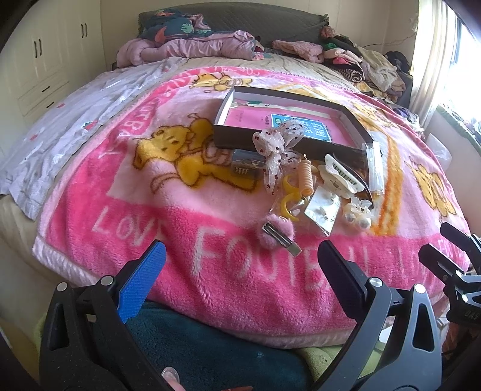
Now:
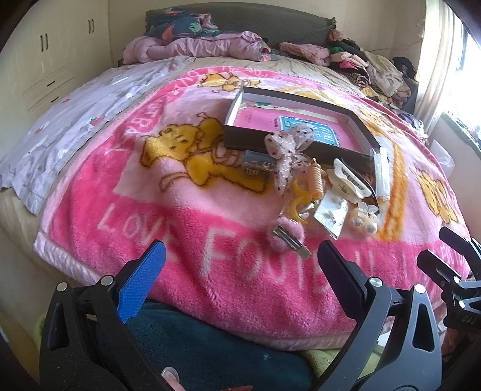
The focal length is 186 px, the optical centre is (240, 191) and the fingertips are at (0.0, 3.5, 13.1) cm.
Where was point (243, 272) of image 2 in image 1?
[233, 270]
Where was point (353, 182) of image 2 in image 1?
[345, 177]
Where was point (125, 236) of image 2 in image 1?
[119, 238]
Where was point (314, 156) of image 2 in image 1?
[304, 152]
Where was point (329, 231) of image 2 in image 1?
[320, 227]
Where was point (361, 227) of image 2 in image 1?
[354, 222]
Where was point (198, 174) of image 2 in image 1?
[189, 174]
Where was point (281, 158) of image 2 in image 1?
[270, 155]
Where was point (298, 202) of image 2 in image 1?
[288, 199]
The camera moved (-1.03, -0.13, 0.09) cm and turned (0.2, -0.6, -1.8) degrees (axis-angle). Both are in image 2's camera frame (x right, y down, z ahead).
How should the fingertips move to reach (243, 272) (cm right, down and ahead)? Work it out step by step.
In image 1: (233, 270)
Lens distortion: too large to triangulate
Estimated depth ≈ 17.3 cm
Right of the camera ≈ 0.4 cm
Down from the camera ≈ 8.0 cm
Offset = (right, down, depth) - fingertips = (0.4, 8.0, 17.3) - (0.0, 3.5, 13.1) = (0.4, 4.5, 4.2) cm
Between the fingers? no
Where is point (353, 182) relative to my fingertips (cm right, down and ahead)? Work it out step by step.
In image 1: (345, 177)
Lens distortion: too large to triangulate
Estimated depth ≈ 23.1 cm
Right of the camera ≈ 16.4 cm
Down from the camera ≈ -1.4 cm
Offset = (right, down, depth) - fingertips = (16.4, -1.4, 23.1) - (0.0, 3.5, 13.1) = (16.4, -4.9, 10.0) cm
Between the fingers? no
